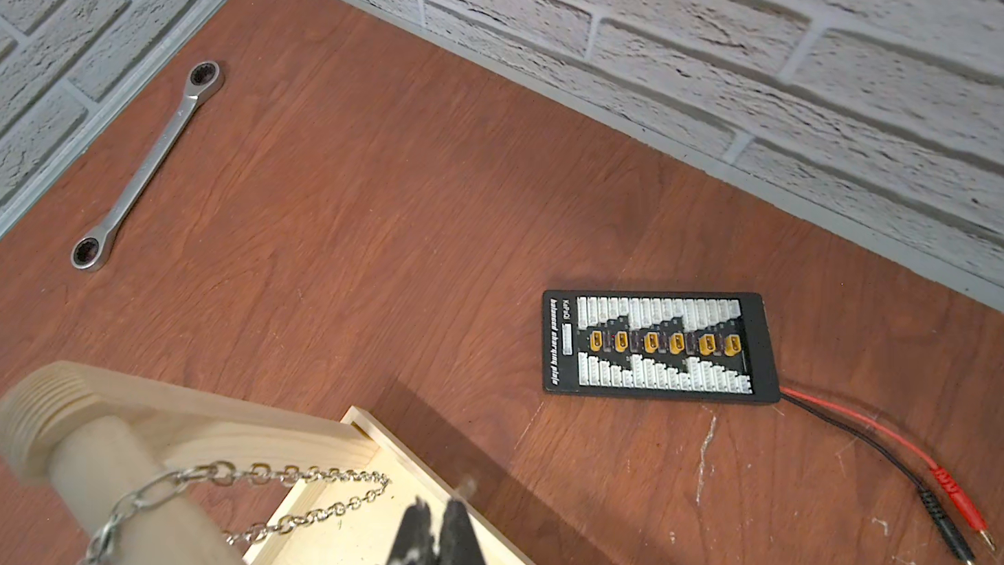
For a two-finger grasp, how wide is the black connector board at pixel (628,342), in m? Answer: Maybe 0.066 meters.
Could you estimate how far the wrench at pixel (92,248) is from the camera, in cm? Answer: Close to 42.5 centimeters.
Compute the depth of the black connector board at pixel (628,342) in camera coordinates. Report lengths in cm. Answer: 31.1 centimeters from the camera.
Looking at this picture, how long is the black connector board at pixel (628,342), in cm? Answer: Looks like 14.3 centimeters.
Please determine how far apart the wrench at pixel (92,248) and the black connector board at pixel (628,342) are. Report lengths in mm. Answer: Estimated: 463 millimeters.
